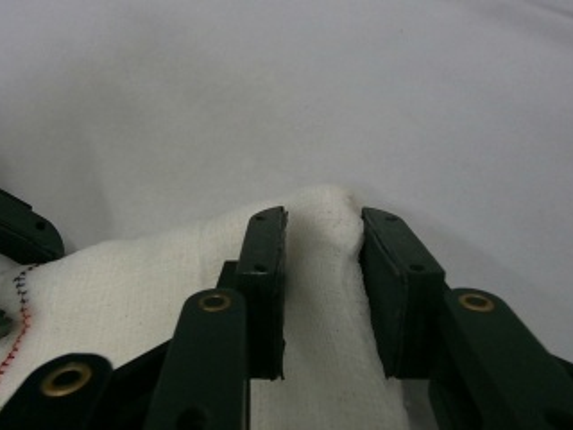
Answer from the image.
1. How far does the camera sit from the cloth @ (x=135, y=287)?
It's 9.6 centimeters away.
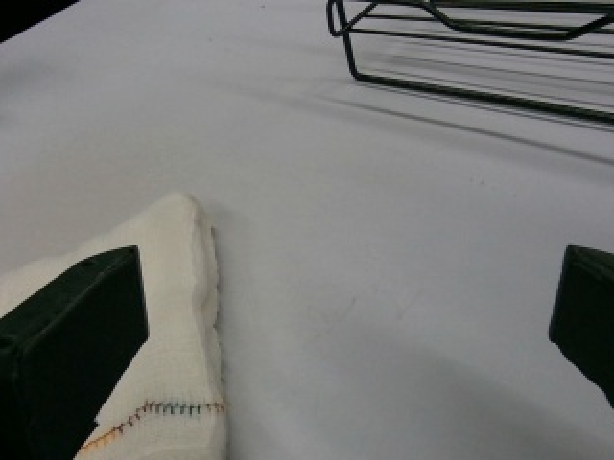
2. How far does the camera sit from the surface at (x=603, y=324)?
It's 7.6 centimeters away.
